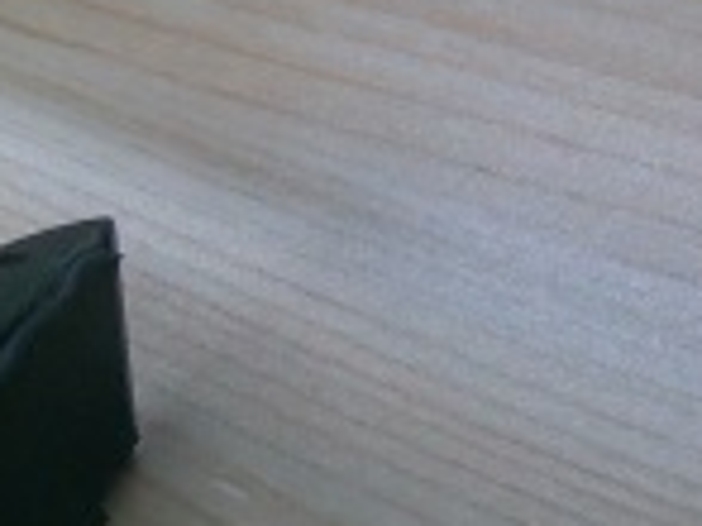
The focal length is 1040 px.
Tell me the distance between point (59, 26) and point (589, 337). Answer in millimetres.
85 millimeters
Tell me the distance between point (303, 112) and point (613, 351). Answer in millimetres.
52 millimeters
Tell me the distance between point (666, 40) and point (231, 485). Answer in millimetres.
84 millimeters
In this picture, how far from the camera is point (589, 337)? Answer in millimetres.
124 millimeters
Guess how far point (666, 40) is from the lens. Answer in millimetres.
142 millimeters
